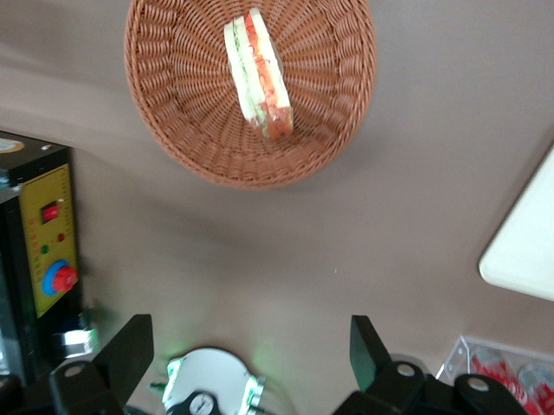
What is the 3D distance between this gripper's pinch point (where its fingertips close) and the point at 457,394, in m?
0.093

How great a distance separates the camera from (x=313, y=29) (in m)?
0.403

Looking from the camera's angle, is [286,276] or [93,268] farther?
[93,268]

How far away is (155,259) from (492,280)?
0.561 meters

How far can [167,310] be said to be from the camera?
639 millimetres

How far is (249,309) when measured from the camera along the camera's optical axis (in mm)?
616

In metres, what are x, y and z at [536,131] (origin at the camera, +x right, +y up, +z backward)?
(0.335, 0.105, -0.435)

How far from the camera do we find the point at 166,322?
652 millimetres

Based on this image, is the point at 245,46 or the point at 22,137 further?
the point at 22,137

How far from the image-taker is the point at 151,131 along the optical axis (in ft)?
1.415

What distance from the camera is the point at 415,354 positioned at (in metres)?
0.621

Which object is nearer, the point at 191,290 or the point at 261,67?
the point at 261,67

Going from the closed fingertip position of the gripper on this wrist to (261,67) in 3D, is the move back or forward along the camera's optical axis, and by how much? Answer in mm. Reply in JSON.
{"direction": "forward", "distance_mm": 192}

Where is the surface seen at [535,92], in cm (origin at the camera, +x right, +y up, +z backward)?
(31.8, 14.9, -41.5)

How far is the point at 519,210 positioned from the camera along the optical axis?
481 mm

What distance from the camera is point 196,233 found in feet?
1.826

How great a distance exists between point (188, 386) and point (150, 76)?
1.693 ft

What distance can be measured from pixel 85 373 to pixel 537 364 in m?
0.754

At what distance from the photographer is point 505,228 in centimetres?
49.5

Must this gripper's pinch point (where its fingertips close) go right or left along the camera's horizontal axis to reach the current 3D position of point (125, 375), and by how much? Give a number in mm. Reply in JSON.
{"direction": "left", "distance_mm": 44}

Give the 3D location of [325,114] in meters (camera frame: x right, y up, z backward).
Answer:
(0.060, 0.129, -0.444)

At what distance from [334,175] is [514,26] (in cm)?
27.1

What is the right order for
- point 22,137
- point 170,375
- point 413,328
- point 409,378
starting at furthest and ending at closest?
point 170,375
point 413,328
point 22,137
point 409,378

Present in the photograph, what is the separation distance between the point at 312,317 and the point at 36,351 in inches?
18.19

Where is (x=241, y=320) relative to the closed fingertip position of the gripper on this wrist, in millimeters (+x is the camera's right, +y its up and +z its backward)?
(-58, -151, -467)

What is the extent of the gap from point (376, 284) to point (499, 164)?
256 mm

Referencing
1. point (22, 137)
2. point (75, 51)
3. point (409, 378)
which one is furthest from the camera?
point (22, 137)
